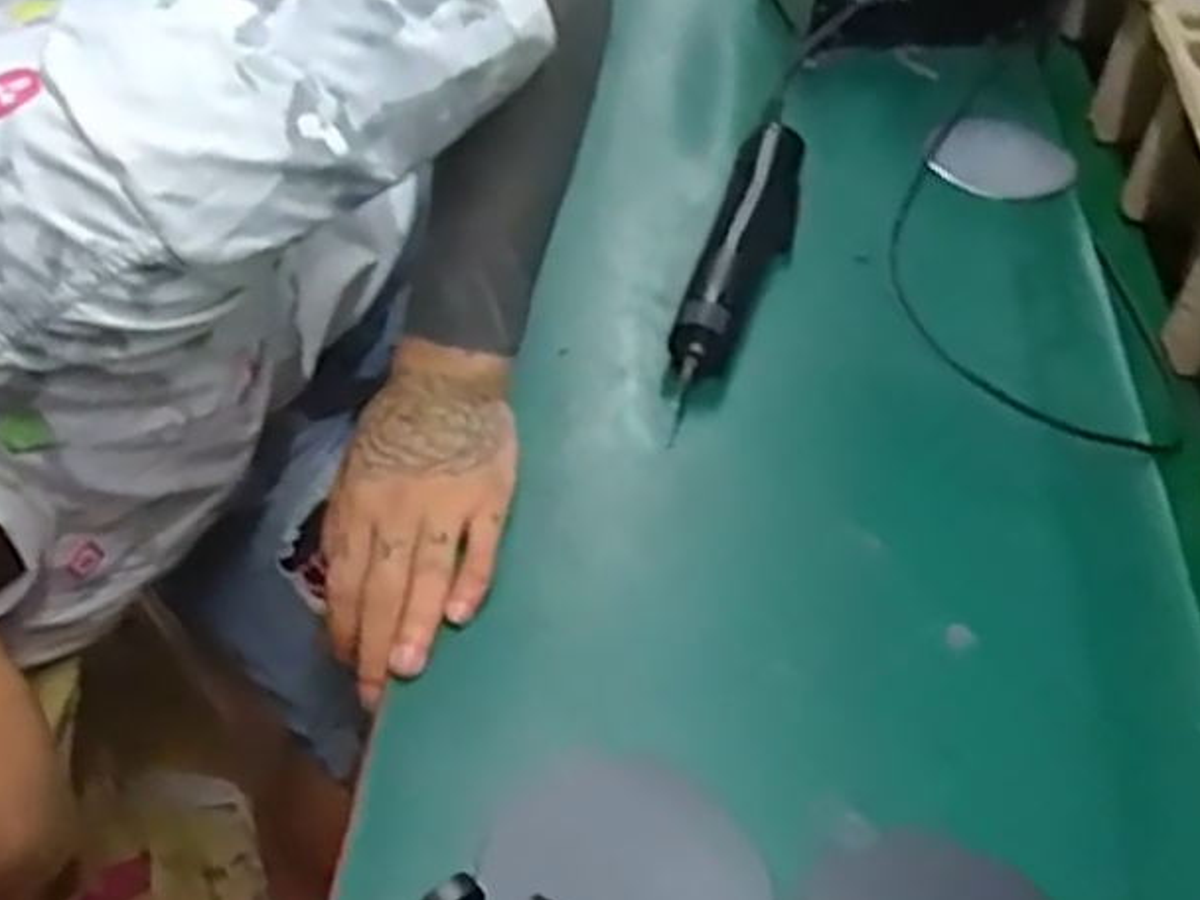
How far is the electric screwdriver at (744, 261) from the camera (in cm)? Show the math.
Opposite edges: (792, 129), (672, 442)
Actual size across the view ≈ 18.5 cm
Apparent size = √((792 - 672)² + (442 - 129)²) = 335 px
Focal length ≈ 1240 px
Depth = focal length × actual size / apparent size = 1240 × 18.5 / 335 = 68.5 cm
